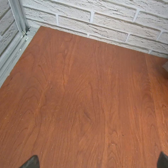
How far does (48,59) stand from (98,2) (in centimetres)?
28.3

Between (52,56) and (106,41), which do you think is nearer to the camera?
(52,56)

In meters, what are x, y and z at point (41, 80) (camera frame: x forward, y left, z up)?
(0.427, 0.141, 0.010)

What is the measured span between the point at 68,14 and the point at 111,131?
18.74 inches

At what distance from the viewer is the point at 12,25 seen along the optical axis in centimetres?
54.9

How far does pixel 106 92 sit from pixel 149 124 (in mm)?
179

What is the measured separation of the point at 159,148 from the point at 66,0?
0.60m

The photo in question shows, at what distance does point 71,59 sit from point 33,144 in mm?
306

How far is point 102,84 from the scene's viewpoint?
0.44 metres

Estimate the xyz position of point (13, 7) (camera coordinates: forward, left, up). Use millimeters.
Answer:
(523, 270, 276)

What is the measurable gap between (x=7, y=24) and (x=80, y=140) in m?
0.50

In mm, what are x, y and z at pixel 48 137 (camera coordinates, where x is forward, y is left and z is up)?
(329, 94, -134)

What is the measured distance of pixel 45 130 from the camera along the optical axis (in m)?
0.34

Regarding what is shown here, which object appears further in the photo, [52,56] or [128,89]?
[52,56]

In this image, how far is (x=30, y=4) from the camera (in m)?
0.54

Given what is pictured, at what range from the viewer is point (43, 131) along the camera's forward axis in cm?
33.7

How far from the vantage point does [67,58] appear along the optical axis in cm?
49.3

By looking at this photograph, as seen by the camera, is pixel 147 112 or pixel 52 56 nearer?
pixel 147 112

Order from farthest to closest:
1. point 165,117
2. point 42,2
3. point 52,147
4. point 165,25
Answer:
point 42,2 → point 165,25 → point 165,117 → point 52,147

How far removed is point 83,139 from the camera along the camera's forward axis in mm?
331

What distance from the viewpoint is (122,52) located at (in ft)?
1.81

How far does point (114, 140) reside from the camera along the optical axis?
33.5 centimetres

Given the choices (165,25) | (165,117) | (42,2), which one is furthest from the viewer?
(42,2)
